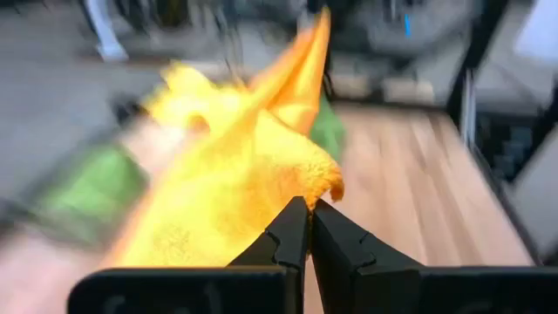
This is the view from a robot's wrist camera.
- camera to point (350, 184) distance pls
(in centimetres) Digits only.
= 46.0
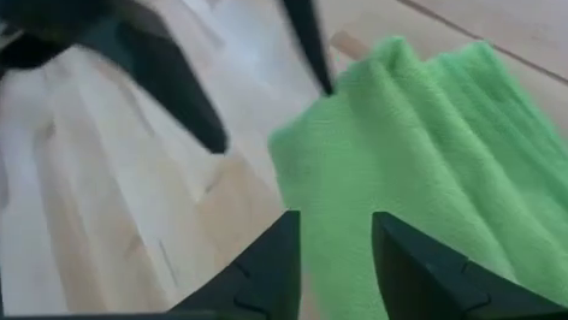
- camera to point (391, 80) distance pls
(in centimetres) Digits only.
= 20.0
